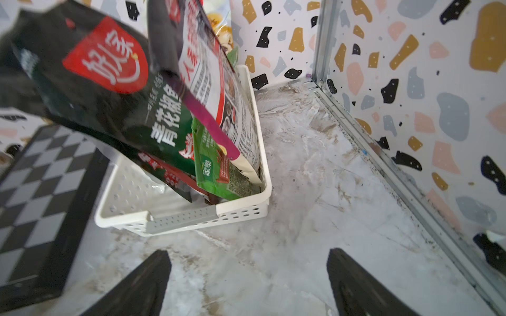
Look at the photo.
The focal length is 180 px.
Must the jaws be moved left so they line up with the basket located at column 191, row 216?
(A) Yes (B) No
A
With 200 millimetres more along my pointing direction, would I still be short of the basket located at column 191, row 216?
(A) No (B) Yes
A
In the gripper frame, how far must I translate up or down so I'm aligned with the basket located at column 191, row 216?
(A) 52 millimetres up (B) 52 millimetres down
B
